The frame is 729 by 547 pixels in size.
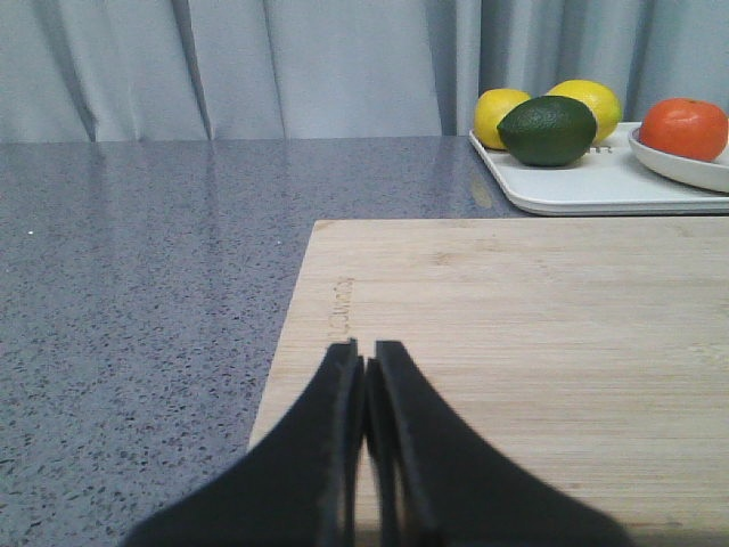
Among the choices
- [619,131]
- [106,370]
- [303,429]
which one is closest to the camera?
[303,429]

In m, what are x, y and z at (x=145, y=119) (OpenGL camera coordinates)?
(-0.258, 0.151, -0.659)

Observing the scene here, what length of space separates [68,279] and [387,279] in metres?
0.198

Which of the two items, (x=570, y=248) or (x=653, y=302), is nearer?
(x=653, y=302)

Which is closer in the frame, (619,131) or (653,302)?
(653,302)

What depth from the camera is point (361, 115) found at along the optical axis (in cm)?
66.7

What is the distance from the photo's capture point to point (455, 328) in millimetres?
254

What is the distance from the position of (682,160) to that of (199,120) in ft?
1.653

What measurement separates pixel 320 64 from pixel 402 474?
618 mm

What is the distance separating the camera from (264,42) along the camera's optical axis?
62.6 cm

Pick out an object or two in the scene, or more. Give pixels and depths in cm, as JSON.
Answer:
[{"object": "wooden cutting board", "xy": [513, 331], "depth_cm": 25.2}]

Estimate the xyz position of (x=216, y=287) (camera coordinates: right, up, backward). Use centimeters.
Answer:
(-8.8, -2.3, -33.0)

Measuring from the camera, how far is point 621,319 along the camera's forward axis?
259 millimetres

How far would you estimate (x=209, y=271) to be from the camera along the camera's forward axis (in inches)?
13.76

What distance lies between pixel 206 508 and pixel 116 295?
292 millimetres

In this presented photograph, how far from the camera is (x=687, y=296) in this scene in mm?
277

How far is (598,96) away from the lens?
0.566m

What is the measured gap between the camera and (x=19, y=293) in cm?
33.0
